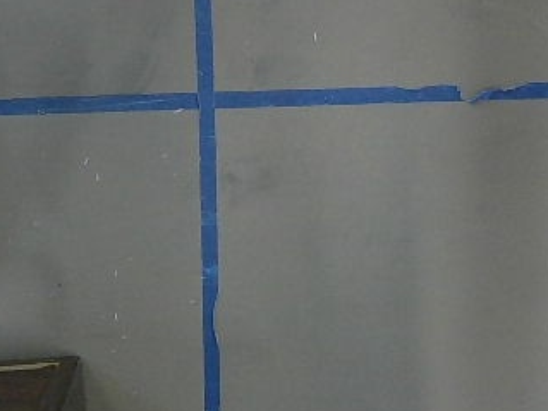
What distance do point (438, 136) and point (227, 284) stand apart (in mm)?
157

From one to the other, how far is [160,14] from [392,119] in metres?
0.152

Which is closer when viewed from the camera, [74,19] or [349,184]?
[74,19]

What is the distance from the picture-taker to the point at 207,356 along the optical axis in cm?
49.4

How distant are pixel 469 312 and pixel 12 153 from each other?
0.975 ft

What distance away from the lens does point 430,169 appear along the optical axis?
49.7 centimetres

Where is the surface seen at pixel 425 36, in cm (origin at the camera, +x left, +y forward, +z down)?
(-9.0, 48.6, -10.0)

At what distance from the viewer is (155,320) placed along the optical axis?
487 millimetres

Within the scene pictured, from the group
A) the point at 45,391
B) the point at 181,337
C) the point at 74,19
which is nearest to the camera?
the point at 45,391

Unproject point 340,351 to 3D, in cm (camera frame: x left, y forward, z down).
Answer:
(-4.1, 50.5, 9.1)

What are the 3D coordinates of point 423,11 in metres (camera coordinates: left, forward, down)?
(-0.088, 0.484, -0.115)

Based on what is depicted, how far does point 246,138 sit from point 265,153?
1.5 centimetres

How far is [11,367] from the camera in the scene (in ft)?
1.532

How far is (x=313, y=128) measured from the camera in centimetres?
48.4

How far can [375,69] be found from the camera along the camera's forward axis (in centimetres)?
48.5

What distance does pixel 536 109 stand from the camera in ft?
1.641

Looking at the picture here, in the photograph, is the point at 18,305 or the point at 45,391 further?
the point at 18,305

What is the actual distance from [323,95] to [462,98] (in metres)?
0.085

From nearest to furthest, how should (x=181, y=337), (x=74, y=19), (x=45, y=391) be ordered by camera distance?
(x=45, y=391), (x=74, y=19), (x=181, y=337)

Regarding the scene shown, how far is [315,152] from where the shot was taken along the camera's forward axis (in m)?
0.486

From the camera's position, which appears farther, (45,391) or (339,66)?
(339,66)

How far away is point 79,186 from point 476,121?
0.797ft

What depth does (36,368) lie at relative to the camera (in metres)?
0.468
